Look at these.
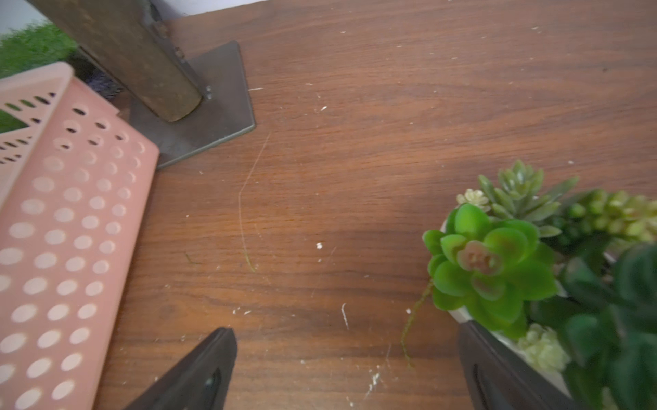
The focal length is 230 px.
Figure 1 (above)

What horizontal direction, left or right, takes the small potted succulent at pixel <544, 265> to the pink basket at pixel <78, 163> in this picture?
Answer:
left
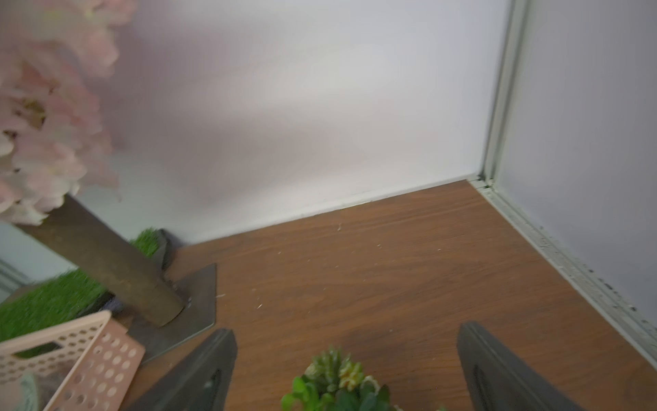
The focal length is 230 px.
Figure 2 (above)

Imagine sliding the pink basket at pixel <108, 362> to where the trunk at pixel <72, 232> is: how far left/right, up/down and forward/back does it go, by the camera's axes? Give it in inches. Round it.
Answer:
1 in left, then 6 in up, then 1 in back
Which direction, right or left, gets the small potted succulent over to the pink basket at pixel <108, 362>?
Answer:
left
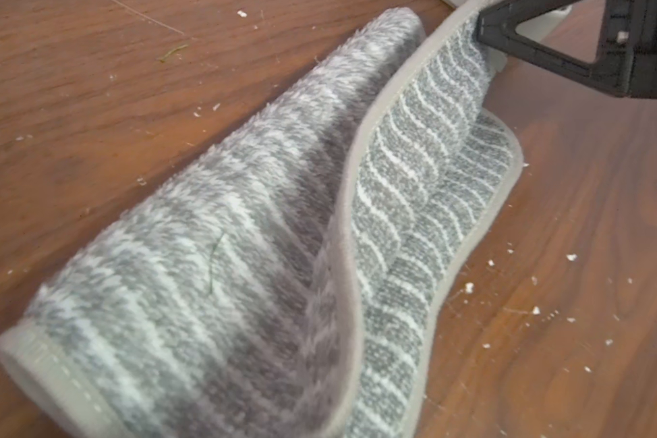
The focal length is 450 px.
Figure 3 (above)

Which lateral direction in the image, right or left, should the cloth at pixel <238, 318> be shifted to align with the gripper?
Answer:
right
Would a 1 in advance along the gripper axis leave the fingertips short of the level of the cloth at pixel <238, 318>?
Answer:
yes
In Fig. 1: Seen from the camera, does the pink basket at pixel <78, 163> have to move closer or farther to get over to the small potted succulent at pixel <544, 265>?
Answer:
closer
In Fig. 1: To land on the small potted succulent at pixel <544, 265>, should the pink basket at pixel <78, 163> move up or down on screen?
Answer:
down
